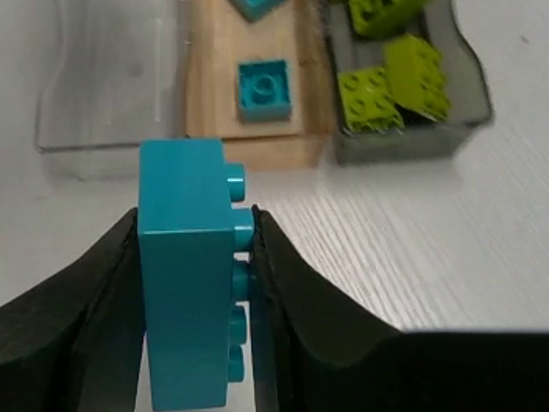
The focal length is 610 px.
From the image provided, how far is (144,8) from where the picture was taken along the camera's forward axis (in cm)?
41.5

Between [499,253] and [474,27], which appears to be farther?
[474,27]

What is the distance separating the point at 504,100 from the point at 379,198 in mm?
104

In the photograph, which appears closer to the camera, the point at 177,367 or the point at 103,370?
the point at 103,370

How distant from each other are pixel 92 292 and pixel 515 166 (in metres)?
0.341

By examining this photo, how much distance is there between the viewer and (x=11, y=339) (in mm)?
71

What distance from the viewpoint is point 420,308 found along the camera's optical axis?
1.189 feet

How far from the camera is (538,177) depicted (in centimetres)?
38.1

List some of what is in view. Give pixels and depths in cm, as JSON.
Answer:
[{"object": "long cyan lego", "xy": [187, 303], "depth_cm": 13.6}]

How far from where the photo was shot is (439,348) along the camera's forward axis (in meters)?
0.035

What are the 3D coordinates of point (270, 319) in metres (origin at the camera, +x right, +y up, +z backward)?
(-0.001, -0.015, -0.085)

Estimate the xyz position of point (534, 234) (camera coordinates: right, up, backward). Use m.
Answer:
(0.152, -0.016, -0.373)

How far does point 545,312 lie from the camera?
0.361 meters

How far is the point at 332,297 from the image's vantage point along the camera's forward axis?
0.094 m

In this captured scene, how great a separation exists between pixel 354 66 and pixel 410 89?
0.055 m

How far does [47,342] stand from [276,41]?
0.360 m

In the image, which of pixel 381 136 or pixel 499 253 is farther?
pixel 499 253

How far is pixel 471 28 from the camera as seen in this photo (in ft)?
1.337
